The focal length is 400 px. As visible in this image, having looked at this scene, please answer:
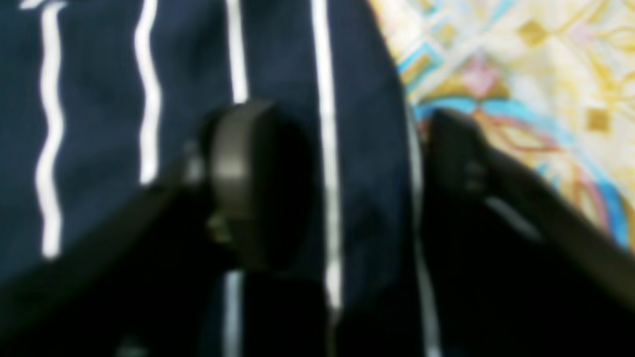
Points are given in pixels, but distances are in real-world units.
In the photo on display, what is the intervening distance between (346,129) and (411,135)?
1.9 centimetres

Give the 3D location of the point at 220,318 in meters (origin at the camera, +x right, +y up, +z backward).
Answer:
(-0.023, -0.034, -0.102)

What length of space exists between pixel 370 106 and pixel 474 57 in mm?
37

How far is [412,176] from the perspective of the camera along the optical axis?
0.365 feet

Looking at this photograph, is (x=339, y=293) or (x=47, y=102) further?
(x=47, y=102)

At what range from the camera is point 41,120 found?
0.123m

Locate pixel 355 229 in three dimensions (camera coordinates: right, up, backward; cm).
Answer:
(1.0, -1.4, -10.7)

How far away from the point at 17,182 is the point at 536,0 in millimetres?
166

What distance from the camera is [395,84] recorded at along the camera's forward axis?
0.119 m

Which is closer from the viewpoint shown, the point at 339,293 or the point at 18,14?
the point at 339,293

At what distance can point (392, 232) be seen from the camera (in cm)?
10.4

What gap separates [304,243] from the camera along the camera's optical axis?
0.106 meters

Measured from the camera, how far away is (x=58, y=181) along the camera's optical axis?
0.395 feet

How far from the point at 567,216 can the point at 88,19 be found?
139mm

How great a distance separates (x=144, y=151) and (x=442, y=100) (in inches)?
3.54

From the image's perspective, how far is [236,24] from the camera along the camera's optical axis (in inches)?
4.80

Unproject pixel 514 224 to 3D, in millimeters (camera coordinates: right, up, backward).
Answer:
(36, -8, -70)

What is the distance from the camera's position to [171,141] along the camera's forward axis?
0.120 metres

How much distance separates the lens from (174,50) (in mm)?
122

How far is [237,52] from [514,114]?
8.7 centimetres
